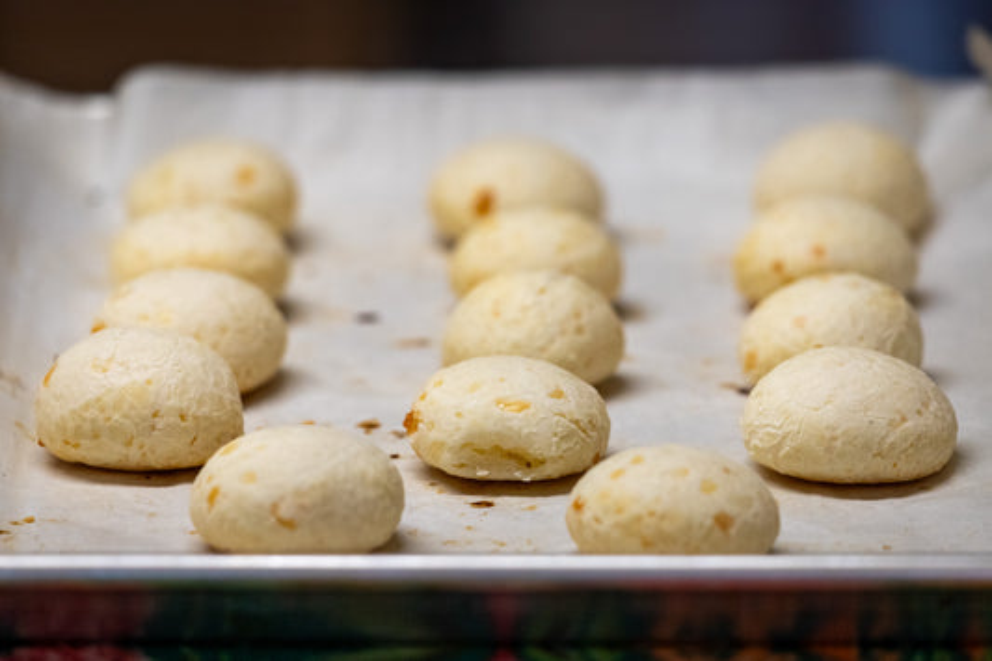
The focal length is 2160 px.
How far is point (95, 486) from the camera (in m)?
0.643
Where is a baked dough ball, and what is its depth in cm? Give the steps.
Pixel: (670, 505)
Opposite edges: (570, 501), (777, 507)
Span in the image = √((777 - 570)² + (507 - 501)²) = 207 px
Real span ≈ 5.5 cm
Depth = focal length · real span / span in the image = 2160 · 5.5 / 207 = 57.4 cm
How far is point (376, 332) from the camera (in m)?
0.781
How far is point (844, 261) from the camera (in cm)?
78.2
